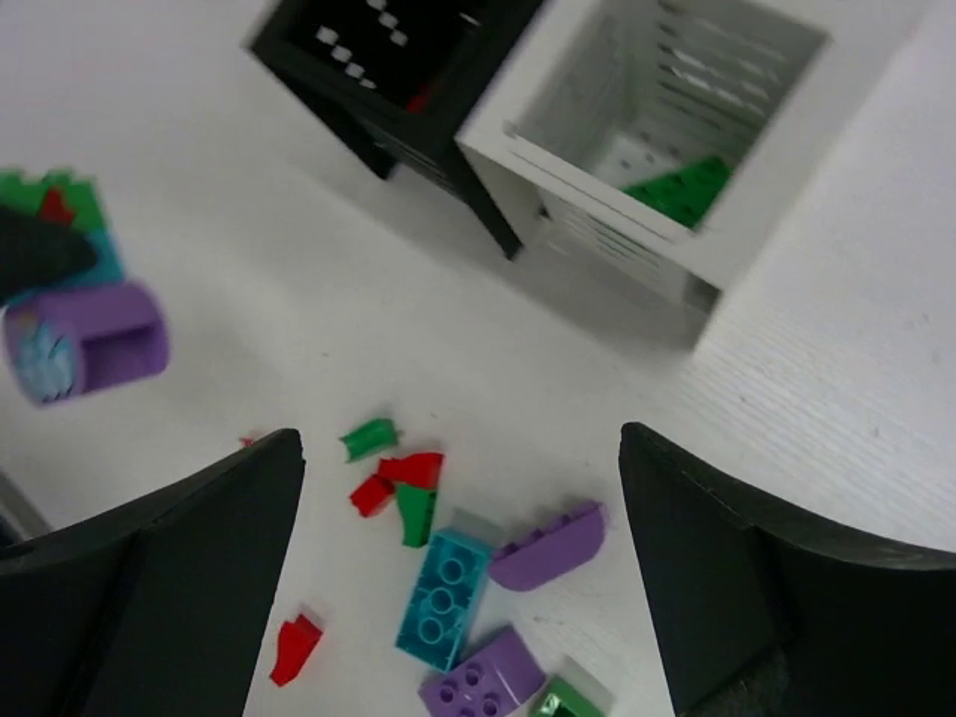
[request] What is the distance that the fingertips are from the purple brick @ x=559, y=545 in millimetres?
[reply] 152 mm in a straight line.
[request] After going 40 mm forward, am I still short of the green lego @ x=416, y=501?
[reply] yes
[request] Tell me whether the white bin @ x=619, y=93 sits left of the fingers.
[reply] no
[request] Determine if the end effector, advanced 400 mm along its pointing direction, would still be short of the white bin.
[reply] no
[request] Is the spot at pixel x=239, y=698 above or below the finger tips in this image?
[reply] In the image, the spot at pixel x=239, y=698 is below the finger tips.
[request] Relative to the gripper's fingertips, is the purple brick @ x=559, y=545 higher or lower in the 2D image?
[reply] The purple brick @ x=559, y=545 is lower in the 2D image.
